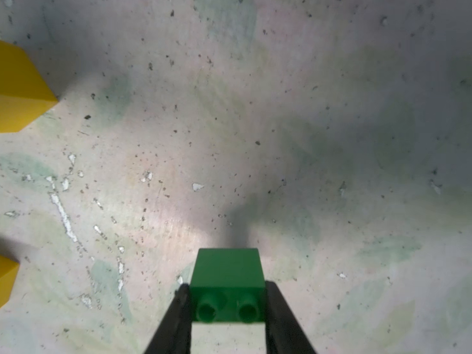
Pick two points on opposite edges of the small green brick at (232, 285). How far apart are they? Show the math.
Real span ~ 3.0 cm
Edges: (190, 285), (264, 285)
Span in the image = 264 - 190 = 74 px
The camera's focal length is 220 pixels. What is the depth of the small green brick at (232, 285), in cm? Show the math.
Distance from the camera = focal length * real span / span in the image = 220 * 3.0 / 74 = 8.9 cm
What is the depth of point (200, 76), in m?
0.13
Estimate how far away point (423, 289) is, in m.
0.15
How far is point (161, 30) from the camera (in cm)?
12.2
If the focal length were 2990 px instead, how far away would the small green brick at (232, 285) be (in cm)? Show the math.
Distance from the camera = focal length * real span / span in the image = 2990 * 3.0 / 74 = 121.2 cm
